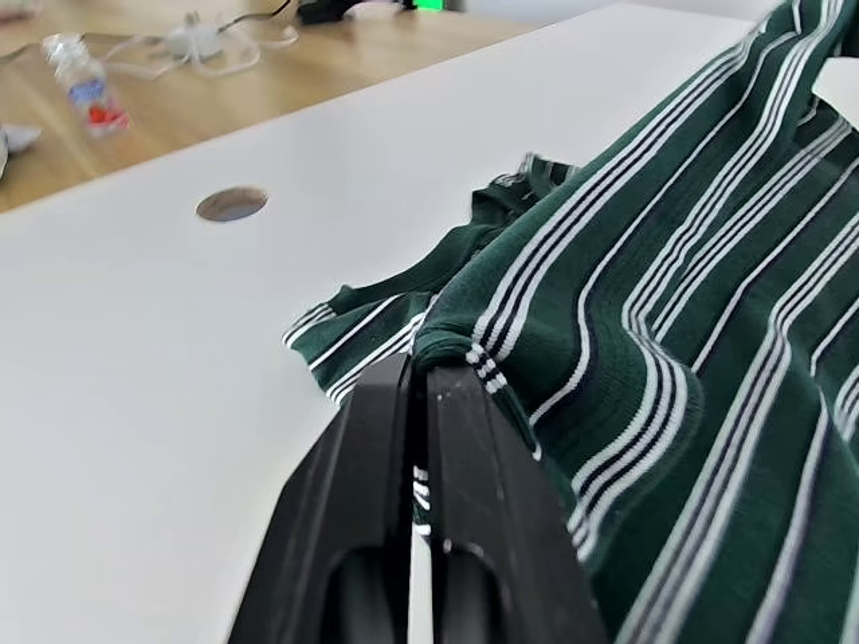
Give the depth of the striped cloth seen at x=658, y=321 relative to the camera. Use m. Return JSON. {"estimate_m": 0.167}
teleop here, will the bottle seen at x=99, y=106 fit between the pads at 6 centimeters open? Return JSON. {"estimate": true}
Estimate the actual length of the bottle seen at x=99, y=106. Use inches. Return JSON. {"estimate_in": 4.1}
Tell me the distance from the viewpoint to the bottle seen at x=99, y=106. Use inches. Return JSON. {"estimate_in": 15.3}
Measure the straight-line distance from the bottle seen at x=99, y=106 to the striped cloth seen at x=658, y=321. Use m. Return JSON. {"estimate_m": 0.519}
